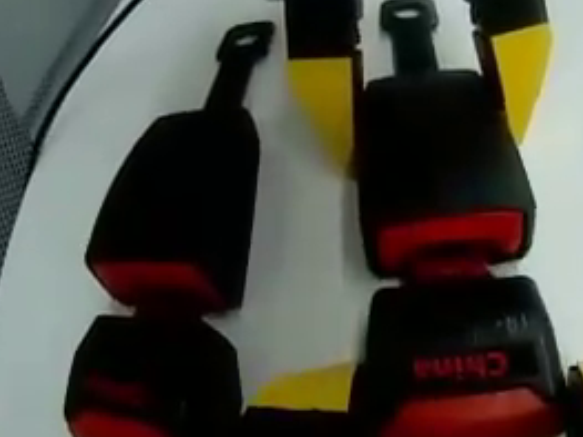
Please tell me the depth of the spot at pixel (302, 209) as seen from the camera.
approximately 173 millimeters
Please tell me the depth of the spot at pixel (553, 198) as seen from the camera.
approximately 149 millimeters
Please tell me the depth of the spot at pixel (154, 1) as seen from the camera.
approximately 295 millimeters
